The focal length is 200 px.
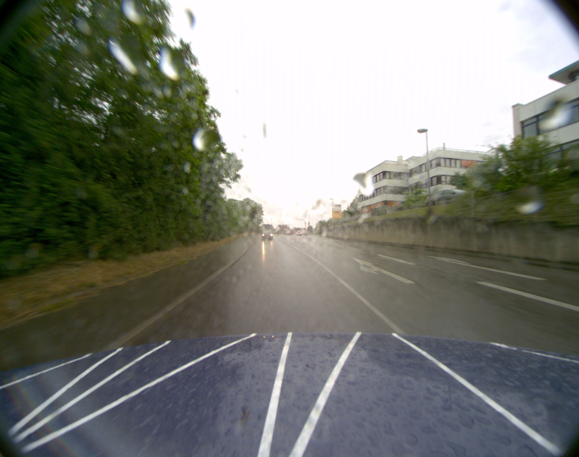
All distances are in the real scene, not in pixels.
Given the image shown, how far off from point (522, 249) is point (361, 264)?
599cm

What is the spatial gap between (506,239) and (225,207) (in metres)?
24.2

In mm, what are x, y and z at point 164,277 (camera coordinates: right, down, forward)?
(-4243, 1561, 6826)

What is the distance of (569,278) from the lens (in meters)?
5.94

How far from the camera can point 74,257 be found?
17.8ft

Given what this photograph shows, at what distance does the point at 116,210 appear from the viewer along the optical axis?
21.6ft

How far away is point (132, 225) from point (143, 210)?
716mm

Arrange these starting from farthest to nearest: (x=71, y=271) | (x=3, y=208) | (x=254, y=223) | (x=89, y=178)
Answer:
(x=254, y=223) → (x=89, y=178) → (x=71, y=271) → (x=3, y=208)

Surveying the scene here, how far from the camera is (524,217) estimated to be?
8013 mm

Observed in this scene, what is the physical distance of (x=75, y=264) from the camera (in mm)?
5435

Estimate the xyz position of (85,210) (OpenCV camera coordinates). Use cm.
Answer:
(-553, -56, 548)

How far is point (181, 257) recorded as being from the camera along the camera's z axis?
9.80m

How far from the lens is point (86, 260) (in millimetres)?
5695

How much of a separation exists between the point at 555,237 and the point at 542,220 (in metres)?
0.99

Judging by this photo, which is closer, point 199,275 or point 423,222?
point 199,275

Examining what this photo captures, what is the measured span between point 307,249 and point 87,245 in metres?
12.9

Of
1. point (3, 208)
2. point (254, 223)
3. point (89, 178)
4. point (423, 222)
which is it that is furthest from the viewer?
point (254, 223)

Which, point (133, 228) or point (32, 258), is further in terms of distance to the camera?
point (133, 228)

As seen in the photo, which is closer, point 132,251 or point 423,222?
point 132,251

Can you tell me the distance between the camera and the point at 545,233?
716 centimetres

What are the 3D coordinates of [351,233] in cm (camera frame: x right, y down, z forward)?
(860, 41, 2882)

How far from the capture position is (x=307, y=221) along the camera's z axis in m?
77.6

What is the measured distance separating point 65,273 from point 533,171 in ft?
62.5
